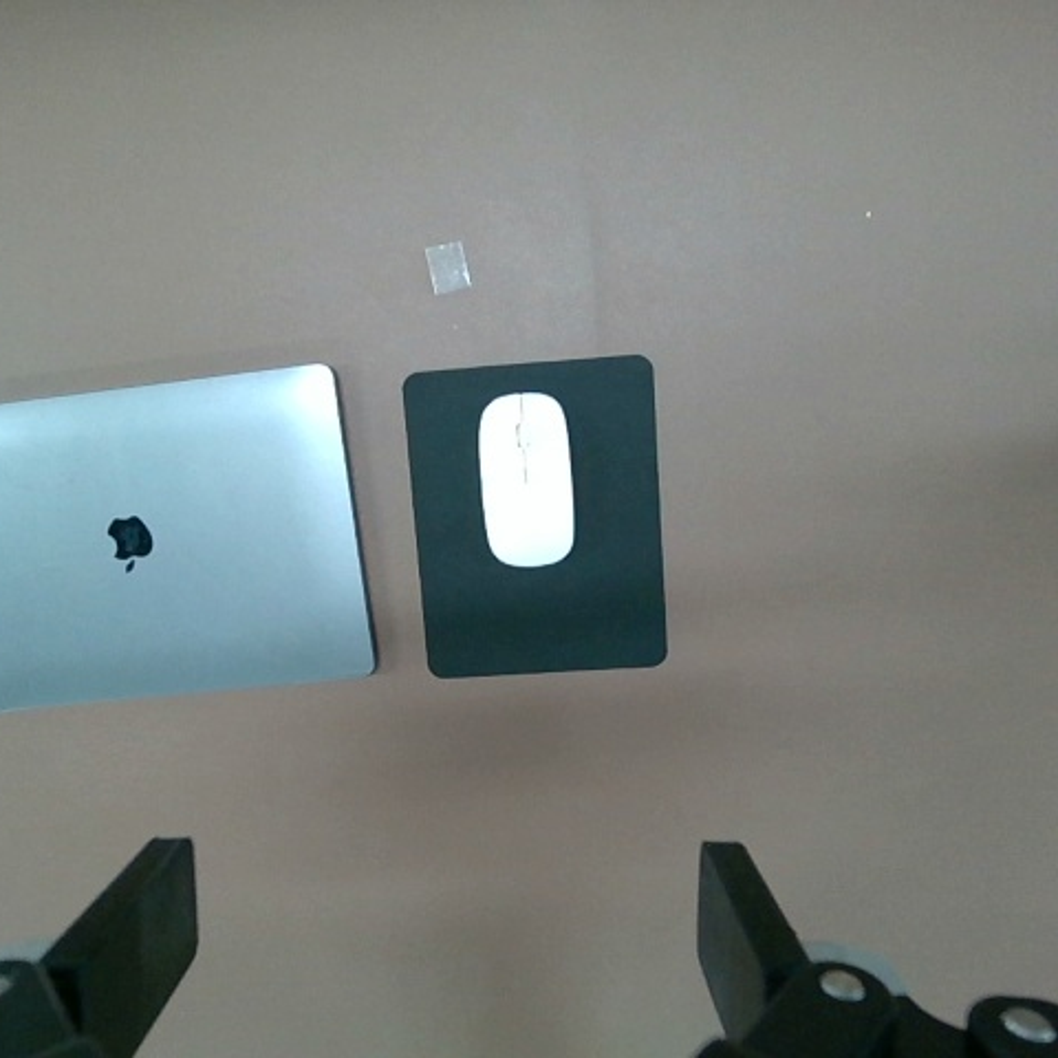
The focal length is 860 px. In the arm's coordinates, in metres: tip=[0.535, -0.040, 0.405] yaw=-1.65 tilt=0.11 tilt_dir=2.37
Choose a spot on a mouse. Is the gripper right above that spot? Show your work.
Mouse: at (527, 481)
Spot straight below the gripper: (531, 523)
Gap right in the picture ≈ -0.002 m
Gap up in the picture ≈ 0.028 m
Picture right, in the arm's axes = (cos(yaw), sin(yaw)) = (cos(-1.65), sin(-1.65)) = (-0.079, -0.997)
Picture up, in the arm's axes = (-sin(yaw), cos(yaw)) = (0.997, -0.079)
Move = gap right × picture right + gap up × picture up = -0.002 × (-0.079, -0.997) + 0.028 × (0.997, -0.079) = (0.028, 0.000) m
Target = tip + move = (0.535, -0.040) + (0.028, 0.000) = (0.563, -0.040) m
Length of the move = √(0.028² + 0.000²) = 0.028 m
Lined up (within 0.02 m)? 0.028 ≥ 0.02, so no
